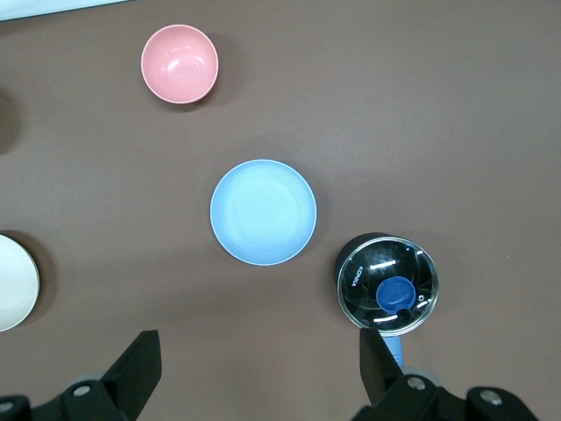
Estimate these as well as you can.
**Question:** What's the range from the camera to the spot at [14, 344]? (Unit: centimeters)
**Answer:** Roughly 68.6 cm

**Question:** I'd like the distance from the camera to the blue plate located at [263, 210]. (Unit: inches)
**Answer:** Roughly 25.5 in

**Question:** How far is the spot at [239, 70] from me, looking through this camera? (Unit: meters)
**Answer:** Roughly 0.631 m

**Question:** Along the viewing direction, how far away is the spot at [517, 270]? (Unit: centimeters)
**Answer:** Roughly 64.6 cm

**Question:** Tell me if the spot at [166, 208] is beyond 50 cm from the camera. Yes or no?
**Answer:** Yes

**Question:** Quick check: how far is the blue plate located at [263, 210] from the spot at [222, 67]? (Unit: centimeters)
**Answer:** Roughly 28.0 cm

